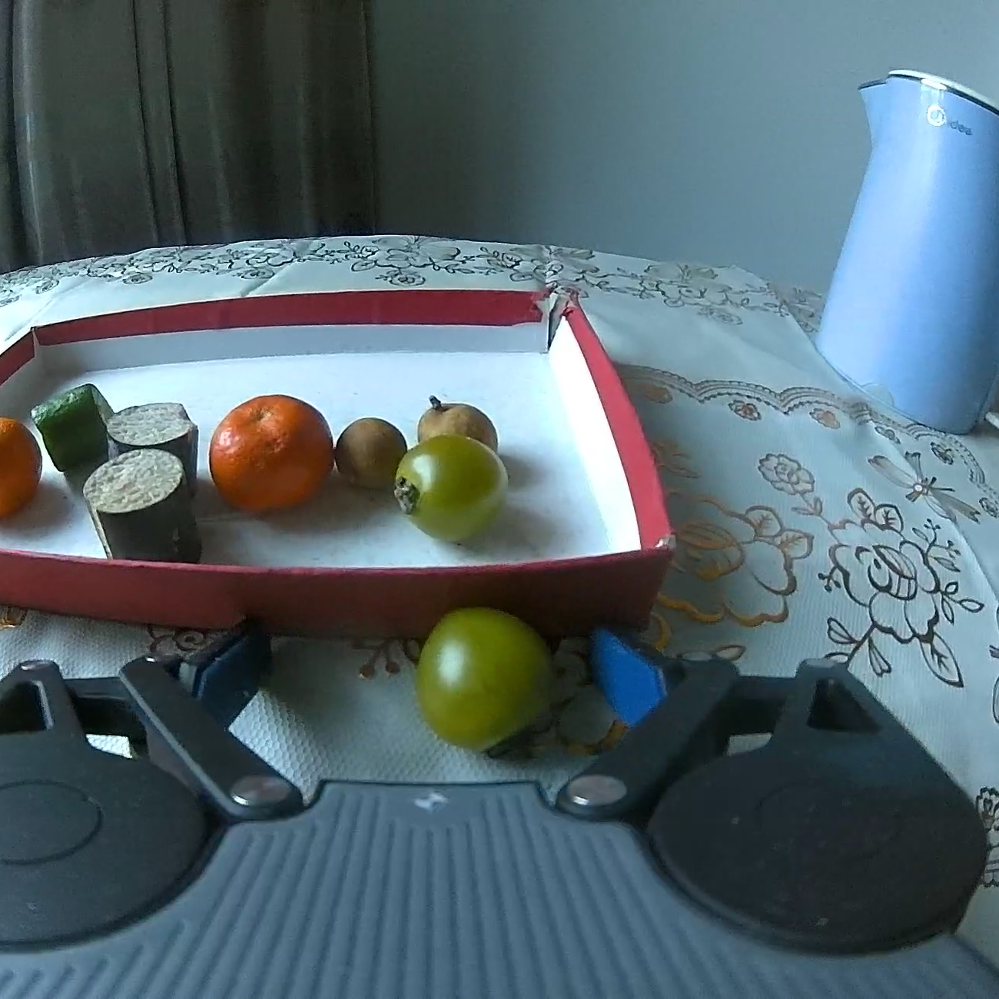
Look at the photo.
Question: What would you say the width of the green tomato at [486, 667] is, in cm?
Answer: Approximately 3.2 centimeters.

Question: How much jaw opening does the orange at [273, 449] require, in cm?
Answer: It's about 4.4 centimeters across.

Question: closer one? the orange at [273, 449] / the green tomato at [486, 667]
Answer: the green tomato

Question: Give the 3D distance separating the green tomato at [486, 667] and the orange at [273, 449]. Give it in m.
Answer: About 0.103 meters, straight-line.

